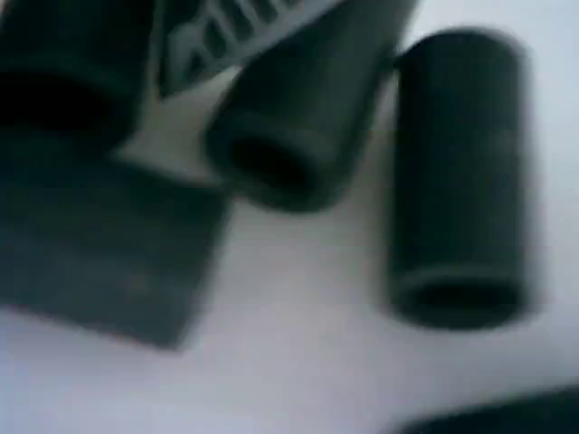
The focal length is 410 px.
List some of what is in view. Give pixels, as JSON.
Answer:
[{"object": "black sleeves", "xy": [460, 181]}]

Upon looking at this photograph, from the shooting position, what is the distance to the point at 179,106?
12.2cm

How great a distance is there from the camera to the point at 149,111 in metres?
0.12

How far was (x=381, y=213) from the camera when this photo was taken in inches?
5.36
